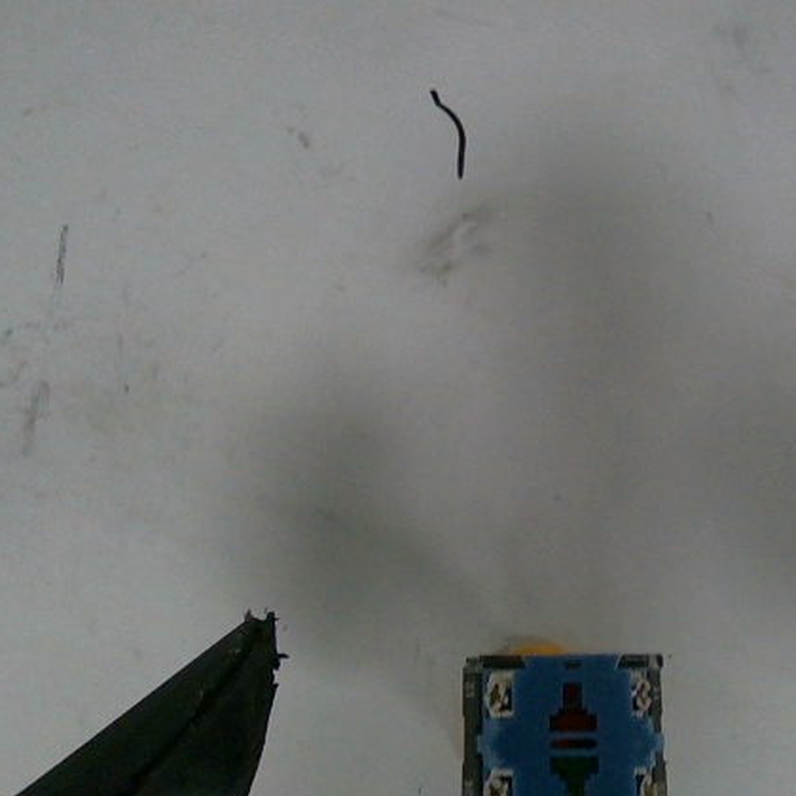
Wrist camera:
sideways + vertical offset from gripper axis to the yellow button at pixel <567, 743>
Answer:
right 1 mm and down 34 mm
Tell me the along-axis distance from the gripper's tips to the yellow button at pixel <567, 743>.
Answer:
8 mm
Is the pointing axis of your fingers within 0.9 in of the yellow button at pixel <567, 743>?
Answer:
nope
